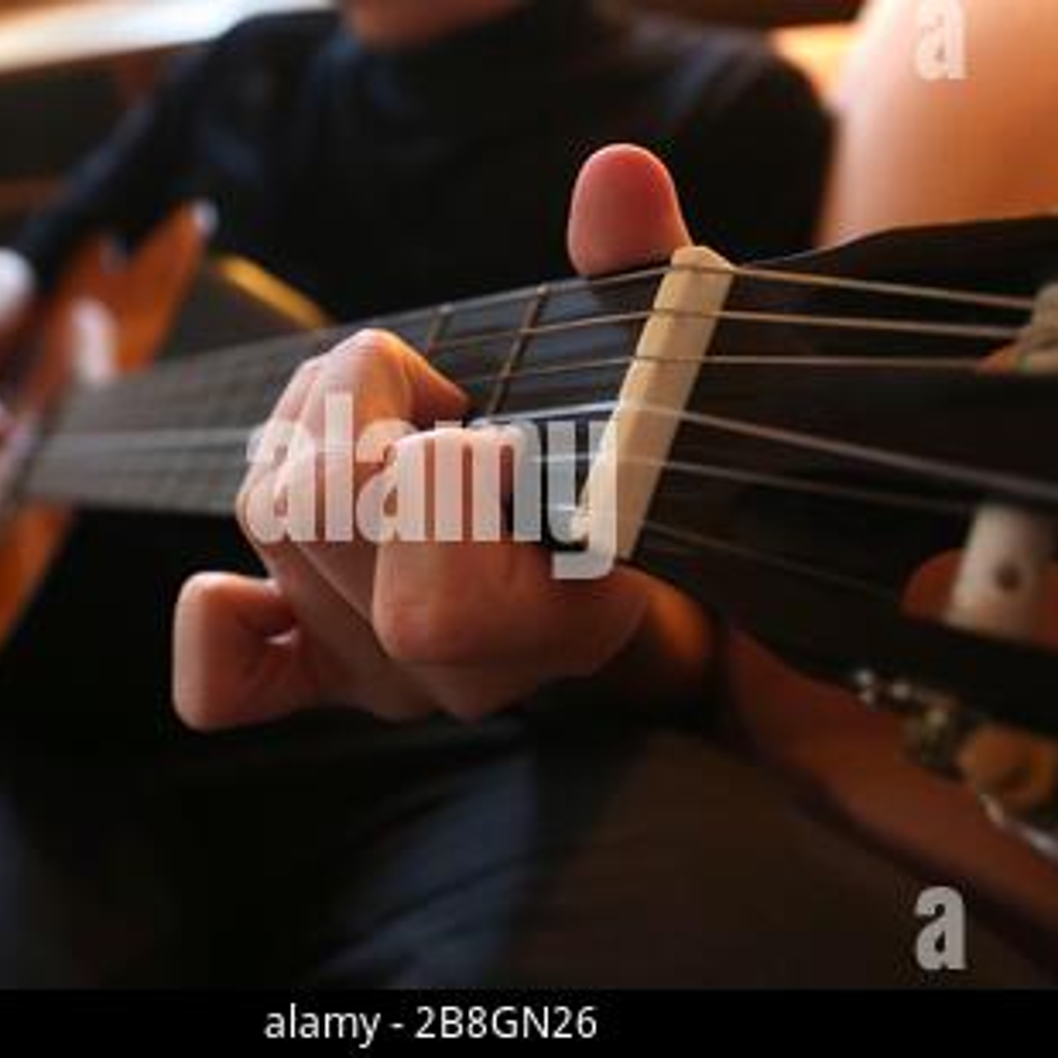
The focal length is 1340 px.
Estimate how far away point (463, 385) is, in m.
0.42
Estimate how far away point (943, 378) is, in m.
0.31
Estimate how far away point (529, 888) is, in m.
0.52
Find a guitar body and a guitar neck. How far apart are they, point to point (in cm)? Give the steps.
Guitar body: at (70, 350), depth ≈ 89.1 cm
Guitar neck: at (237, 395), depth ≈ 56.8 cm
Gap across the image ≈ 17.0 cm
Depth gap = 89.1 - 56.8 = 32.3 cm
Total distance = √(gap across the image² + depth gap²) = √(17.0² + 32.3²) = 36.5 cm
